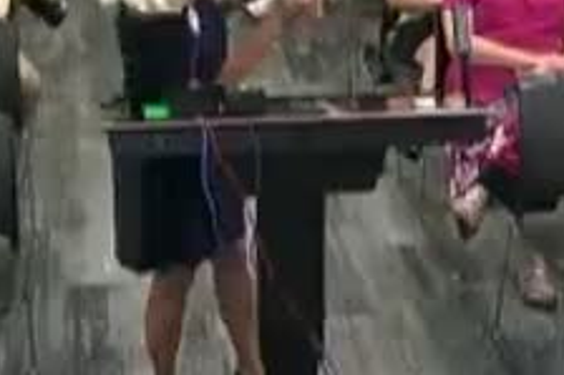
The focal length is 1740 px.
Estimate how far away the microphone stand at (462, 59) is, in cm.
392.5
